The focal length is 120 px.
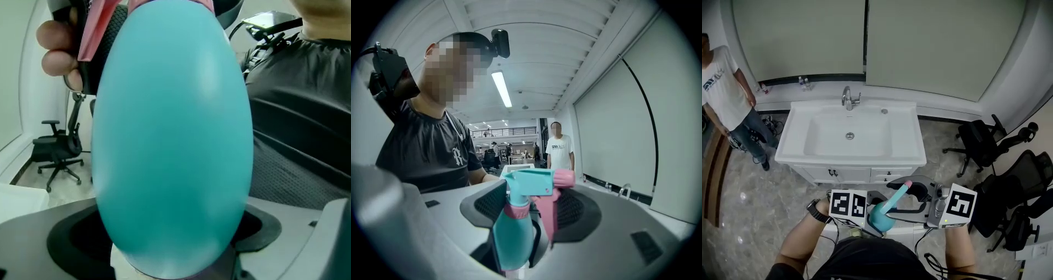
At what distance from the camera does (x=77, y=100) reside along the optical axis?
0.92 metres

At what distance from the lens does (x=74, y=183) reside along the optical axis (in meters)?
1.16

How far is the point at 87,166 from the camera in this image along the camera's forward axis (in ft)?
4.90

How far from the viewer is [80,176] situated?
1.29 metres

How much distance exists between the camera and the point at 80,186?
1.17 metres

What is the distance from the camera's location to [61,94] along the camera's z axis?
1.66 metres

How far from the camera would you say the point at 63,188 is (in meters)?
1.02

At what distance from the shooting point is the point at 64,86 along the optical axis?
5.358 ft

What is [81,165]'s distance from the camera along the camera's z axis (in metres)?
1.46
